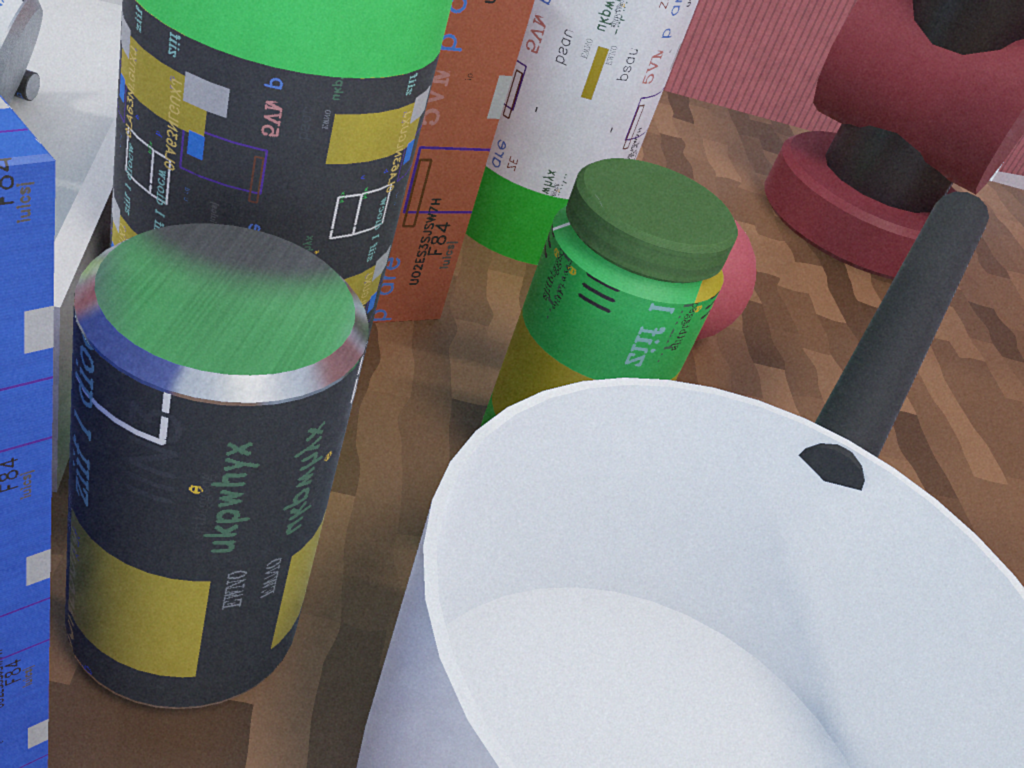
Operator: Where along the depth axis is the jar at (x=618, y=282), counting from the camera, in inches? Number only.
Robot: 13.0
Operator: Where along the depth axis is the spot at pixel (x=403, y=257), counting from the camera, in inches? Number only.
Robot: 17.0
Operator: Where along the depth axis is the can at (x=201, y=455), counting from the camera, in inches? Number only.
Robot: 8.8
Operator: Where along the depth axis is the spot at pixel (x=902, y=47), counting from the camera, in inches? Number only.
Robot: 22.8
